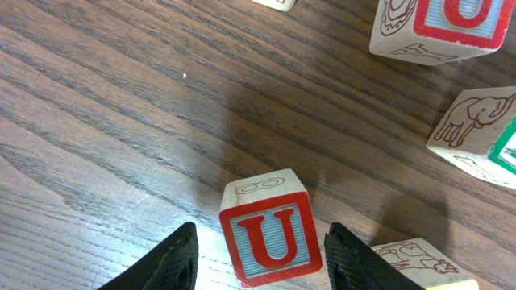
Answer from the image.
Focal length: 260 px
The alignment correction needed for the elephant block at (472,139) in the gripper's frame is 78 millimetres right and 32 millimetres up.
The Euclidean distance from the gripper fingertips to the cube at (266,216) is 15 millimetres.
The axial distance from the jaws to the elephant block at (472,139) is 16 millimetres.
